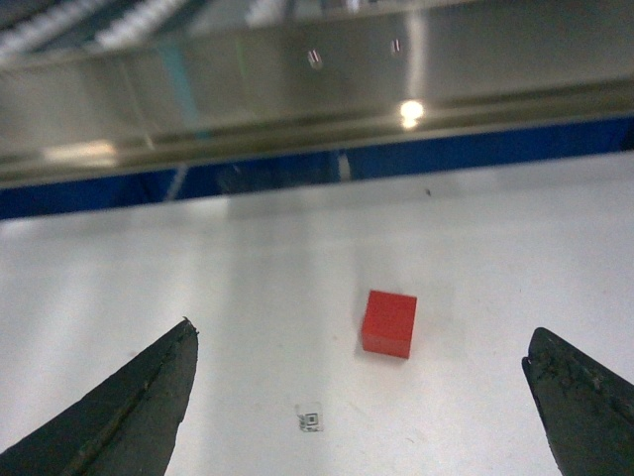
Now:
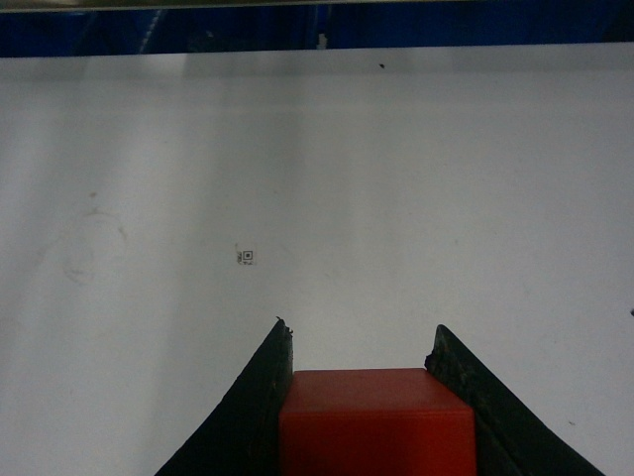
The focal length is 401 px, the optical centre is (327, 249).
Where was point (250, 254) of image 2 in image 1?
[314, 417]
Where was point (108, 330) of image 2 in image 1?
out of view
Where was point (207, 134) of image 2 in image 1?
[255, 277]
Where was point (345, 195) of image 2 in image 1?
[414, 336]
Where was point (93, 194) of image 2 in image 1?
[135, 353]
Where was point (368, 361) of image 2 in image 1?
out of view
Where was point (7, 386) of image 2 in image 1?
out of view
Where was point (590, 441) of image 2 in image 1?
out of view
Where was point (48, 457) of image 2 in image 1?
out of view
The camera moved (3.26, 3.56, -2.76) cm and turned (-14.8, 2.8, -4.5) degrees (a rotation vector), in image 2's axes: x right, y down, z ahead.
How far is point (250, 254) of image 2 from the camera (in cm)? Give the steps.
In image 1: (314, 417)
Lens distortion: small
Corrected for the turn = (314, 417) rotated by (14.8, -2.8, 4.5) degrees = (287, 303)
Parallax in y = 303 - 254 = 49 px
Pixels from centre = 303 - 249 = 54 px
Depth = (focal length * move down - pixels from centre * move ahead) / parallax = (401 * 3.56 - 54 * (-2.76)) / 49 = (1427.56 - (-149.04)) / 49 = 1576.6 / 49 = 32.2 cm
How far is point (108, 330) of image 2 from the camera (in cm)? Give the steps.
In image 1: out of view, so can't triangulate
Estimated depth ~ 29.7 cm
